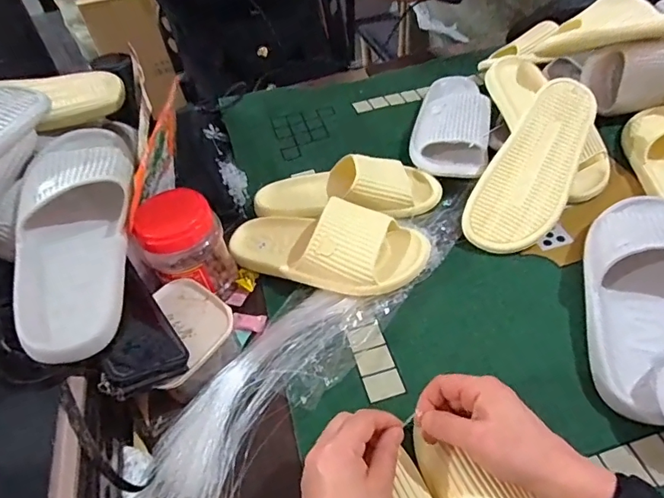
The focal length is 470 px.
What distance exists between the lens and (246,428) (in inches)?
19.08

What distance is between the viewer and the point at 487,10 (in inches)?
51.79

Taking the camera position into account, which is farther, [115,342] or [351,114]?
[351,114]

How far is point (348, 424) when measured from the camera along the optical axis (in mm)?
379

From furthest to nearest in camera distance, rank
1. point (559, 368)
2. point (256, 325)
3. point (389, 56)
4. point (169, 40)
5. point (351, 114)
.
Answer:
1. point (389, 56)
2. point (169, 40)
3. point (351, 114)
4. point (256, 325)
5. point (559, 368)

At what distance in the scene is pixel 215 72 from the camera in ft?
3.456

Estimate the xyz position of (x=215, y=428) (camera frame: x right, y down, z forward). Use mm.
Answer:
(-117, 181, 478)

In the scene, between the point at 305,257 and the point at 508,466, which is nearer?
the point at 508,466

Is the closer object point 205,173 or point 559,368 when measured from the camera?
point 559,368

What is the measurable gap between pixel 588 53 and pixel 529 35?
0.362ft

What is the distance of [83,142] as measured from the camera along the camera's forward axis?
547 mm

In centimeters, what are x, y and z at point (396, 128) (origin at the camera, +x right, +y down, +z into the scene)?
(11.2, -20.7, 81.9)

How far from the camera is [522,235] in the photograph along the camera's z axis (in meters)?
0.598

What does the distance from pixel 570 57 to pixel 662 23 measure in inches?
5.15

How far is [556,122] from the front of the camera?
0.619 meters

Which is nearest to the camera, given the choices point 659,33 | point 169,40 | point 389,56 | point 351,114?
point 659,33

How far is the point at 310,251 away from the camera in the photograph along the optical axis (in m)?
0.557

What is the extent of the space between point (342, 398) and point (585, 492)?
23.3 centimetres

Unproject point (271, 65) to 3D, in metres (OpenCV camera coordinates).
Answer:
(-0.129, -0.391, 1.011)

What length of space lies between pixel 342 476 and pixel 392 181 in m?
0.408

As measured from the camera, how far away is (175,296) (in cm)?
53.6

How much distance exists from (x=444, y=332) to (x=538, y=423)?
0.192 m

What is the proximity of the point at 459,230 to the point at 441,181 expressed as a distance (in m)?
0.104
